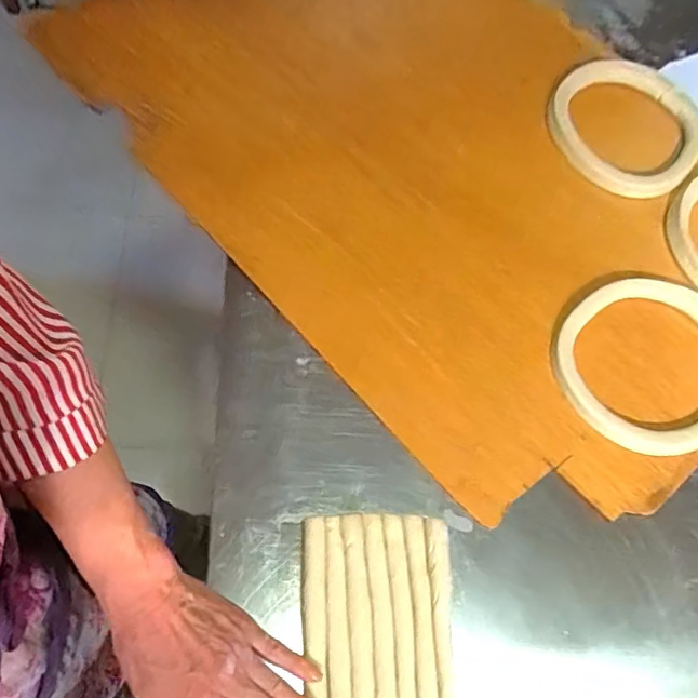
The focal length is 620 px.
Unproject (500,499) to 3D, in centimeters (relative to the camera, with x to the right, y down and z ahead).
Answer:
(13.1, 13.2, 52.1)

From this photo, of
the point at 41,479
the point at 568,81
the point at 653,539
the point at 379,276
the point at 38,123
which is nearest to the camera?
the point at 41,479

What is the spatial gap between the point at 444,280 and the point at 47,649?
18.26 inches

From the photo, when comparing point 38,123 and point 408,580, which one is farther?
point 38,123

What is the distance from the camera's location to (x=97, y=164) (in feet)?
6.177

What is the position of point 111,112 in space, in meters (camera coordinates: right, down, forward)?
(-0.249, -0.241, 0.693)

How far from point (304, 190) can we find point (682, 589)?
20.17 inches

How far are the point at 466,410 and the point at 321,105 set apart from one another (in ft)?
1.242

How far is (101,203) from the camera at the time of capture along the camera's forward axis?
1885 mm

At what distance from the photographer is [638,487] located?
537 mm

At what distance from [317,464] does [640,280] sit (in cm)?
38.3

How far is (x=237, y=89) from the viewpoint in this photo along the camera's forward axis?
711 mm

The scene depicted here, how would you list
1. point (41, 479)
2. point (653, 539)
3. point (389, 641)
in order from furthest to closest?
point (653, 539)
point (389, 641)
point (41, 479)

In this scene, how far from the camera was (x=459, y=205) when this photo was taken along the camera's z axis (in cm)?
65.2

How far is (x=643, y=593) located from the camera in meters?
0.499

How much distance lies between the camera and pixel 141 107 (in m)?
0.694

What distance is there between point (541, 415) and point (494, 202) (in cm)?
23.0

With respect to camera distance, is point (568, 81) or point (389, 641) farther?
point (568, 81)

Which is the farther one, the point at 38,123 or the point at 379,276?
the point at 38,123

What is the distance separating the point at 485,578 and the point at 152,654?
267 millimetres

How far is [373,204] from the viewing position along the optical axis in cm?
65.3

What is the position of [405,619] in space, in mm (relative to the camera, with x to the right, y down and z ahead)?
(44, 210, 451)

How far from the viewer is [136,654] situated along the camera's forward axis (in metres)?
0.385
